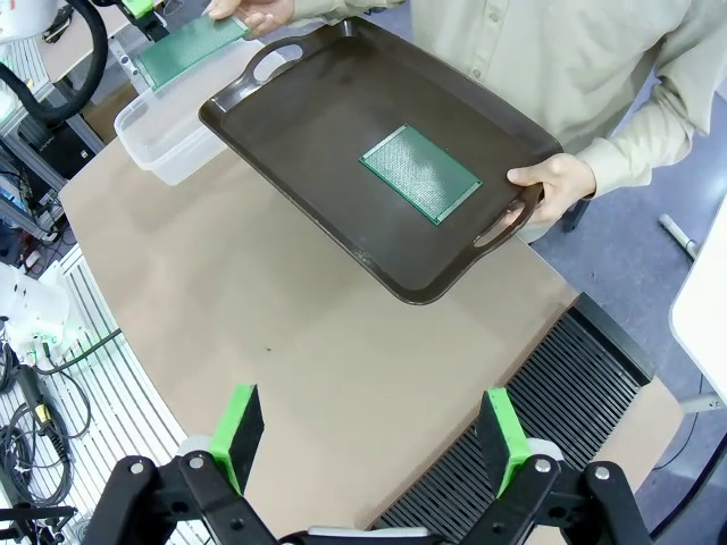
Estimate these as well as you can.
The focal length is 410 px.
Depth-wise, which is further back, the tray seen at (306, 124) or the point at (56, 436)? the point at (56, 436)
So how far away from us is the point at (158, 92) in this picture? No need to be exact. 0.68 m
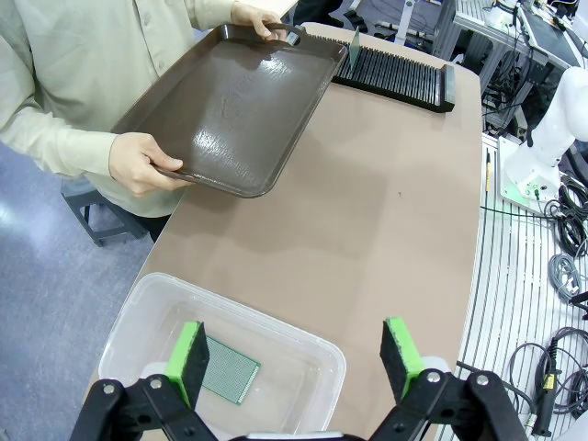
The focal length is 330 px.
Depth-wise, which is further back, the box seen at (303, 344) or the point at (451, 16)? the point at (451, 16)
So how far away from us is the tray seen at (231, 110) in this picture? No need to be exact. 0.51 m
